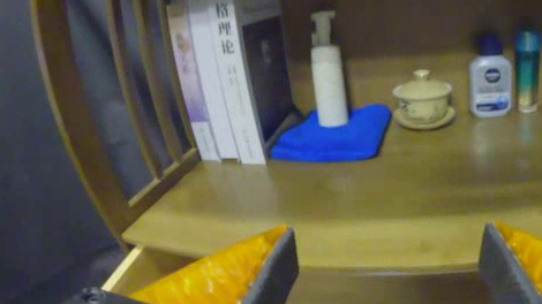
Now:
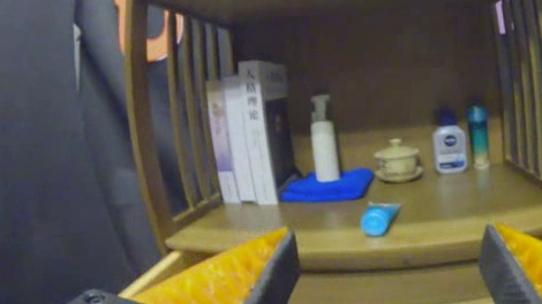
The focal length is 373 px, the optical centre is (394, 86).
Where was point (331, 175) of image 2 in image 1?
[337, 118]
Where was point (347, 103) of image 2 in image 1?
[358, 22]
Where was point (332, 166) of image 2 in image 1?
[338, 106]
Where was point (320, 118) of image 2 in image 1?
[322, 41]
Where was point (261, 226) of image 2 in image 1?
[250, 205]
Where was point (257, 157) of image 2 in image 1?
[236, 101]
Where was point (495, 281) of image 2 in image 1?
on the gripper
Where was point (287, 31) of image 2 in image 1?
out of view
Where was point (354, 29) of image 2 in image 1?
out of view
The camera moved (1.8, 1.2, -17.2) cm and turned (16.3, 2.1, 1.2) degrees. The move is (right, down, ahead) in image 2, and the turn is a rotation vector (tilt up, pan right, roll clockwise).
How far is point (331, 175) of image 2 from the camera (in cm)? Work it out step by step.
Match in image 1: (337, 118)
Lens distortion: too large to triangulate
Depth: about 65.7 cm
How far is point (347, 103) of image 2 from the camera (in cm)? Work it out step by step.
Match in image 1: (358, 22)
Lens distortion: too large to triangulate
Depth: about 70.9 cm
